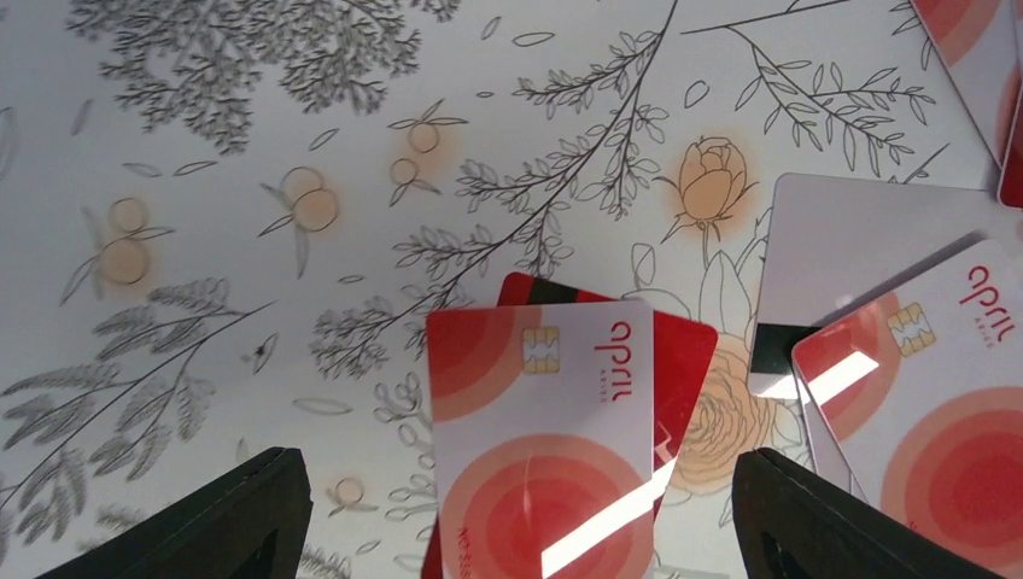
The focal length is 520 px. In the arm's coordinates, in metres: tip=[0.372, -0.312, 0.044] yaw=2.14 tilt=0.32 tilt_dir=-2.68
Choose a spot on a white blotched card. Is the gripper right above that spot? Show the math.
White blotched card: pixel (543, 448)
Going straight down, the gripper lands at: (518, 413)
Error right in the picture ≈ 0.006 m
Error up in the picture ≈ -0.009 m
Picture right, in the arm's axes = (cos(yaw), sin(yaw)) = (cos(2.14), sin(2.14)) = (-0.539, 0.842)
Picture up, in the arm's axes = (-sin(yaw), cos(yaw)) = (-0.842, -0.539)
Move = error right × picture right + error up × picture up = 0.006 × (-0.539, 0.842) + (-0.009) × (-0.842, -0.539) = (0.004, 0.010) m
Goal = tip + move = (0.372, -0.312) + (0.004, 0.010) = (0.376, -0.302) m
Distance to move = √(0.004² + 0.010²) = 0.011 m
Lined up (within 0.02 m)? 0.011 < 0.02, so yes
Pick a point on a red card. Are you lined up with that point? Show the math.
Red card: pixel (687, 363)
Going straight down, the gripper lands at: (518, 413)
Error right in the picture ≈ 0.041 m
Error up in the picture ≈ 0.012 m
Picture right, in the arm's axes = (cos(yaw), sin(yaw)) = (cos(2.14), sin(2.14)) = (-0.539, 0.842)
Picture up, in the arm's axes = (-sin(yaw), cos(yaw)) = (-0.842, -0.539)
Move = error right × picture right + error up × picture up = 0.041 × (-0.539, 0.842) + 0.012 × (-0.842, -0.539) = (-0.032, 0.028) m
Goal = tip + move = (0.372, -0.312) + (-0.032, 0.028) = (0.340, -0.284) m
Distance to move = √((-0.032)² + 0.028²) = 0.043 m
Lined up (within 0.02 m)? 0.043 ≥ 0.02, so no
